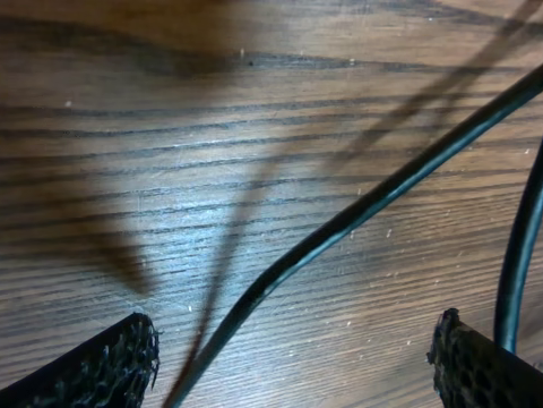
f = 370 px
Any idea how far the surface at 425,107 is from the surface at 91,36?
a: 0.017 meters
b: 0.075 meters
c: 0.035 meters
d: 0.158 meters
b
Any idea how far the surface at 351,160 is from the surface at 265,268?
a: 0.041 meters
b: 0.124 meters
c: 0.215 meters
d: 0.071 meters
a
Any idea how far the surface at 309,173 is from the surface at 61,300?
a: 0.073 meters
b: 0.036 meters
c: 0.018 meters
a
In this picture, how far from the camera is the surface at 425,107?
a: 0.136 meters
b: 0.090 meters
b
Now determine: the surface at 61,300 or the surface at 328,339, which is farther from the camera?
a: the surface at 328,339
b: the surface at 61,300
a
